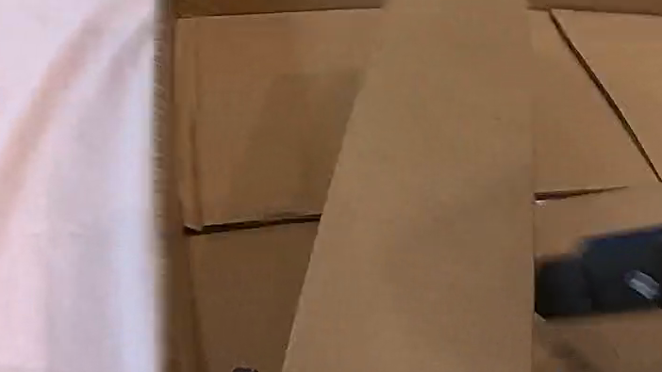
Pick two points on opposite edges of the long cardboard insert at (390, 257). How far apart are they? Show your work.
Real size ~ 5.7 cm
Endpoints: (314, 243), (532, 285)
Apparent size = sqrt((532 - 314)**2 + (285 - 243)**2) = 222 px
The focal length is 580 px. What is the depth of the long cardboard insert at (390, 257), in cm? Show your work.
Distance from the camera = focal length * real size / apparent size = 580 * 5.7 / 222 = 14.9 cm
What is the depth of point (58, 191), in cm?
23.3
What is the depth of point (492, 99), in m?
0.19
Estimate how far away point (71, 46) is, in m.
0.29
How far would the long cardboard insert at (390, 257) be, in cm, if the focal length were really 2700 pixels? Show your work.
Distance from the camera = focal length * real size / apparent size = 2700 * 5.7 / 222 = 69.3 cm
